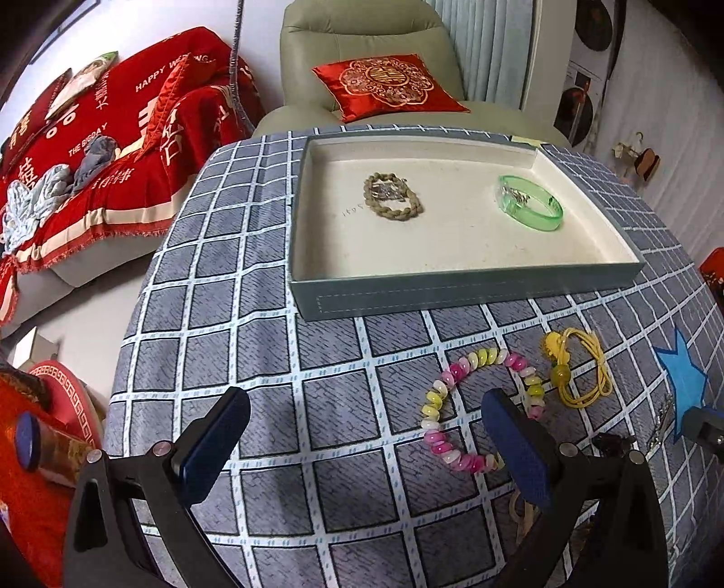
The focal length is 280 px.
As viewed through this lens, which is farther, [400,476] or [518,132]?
[518,132]

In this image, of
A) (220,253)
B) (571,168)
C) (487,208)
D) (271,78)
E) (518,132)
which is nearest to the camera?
(220,253)

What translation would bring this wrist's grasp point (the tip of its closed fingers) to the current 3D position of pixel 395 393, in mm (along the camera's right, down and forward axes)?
(15, 7, 5)

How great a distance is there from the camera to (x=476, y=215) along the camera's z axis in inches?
8.46

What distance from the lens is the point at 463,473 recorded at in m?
0.11

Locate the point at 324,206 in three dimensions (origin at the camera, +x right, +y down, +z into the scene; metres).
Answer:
(-0.034, -0.086, 0.220)

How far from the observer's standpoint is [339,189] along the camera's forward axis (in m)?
0.23

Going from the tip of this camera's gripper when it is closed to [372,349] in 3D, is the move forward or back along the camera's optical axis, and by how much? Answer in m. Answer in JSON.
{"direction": "forward", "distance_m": 0.019}

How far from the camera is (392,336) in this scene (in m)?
0.15

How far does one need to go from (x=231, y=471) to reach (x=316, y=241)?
157 mm

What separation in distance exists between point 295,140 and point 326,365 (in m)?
0.33

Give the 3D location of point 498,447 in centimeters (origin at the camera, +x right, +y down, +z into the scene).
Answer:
(5.0, 5.2, 8.7)

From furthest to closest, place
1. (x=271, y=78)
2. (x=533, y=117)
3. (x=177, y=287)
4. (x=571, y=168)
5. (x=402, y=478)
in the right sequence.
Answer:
(x=271, y=78) → (x=533, y=117) → (x=571, y=168) → (x=177, y=287) → (x=402, y=478)

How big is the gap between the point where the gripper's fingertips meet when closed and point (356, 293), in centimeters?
4.5

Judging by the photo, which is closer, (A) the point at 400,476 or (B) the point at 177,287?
(A) the point at 400,476

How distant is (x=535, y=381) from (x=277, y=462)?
0.463ft

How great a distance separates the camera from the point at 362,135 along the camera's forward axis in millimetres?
256

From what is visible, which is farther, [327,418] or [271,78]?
[271,78]

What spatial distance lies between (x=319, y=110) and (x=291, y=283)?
2.572ft

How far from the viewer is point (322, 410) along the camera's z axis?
131 mm

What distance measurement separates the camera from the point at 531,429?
75 mm

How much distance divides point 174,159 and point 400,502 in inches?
33.79

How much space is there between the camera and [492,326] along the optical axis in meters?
0.16

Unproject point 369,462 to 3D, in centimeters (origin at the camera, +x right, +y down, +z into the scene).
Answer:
(0.2, 7.1, 11.5)

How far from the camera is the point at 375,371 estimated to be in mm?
143

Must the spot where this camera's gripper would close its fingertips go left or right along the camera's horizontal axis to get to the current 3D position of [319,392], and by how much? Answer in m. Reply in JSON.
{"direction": "left", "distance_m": 0.023}

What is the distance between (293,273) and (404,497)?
0.401ft
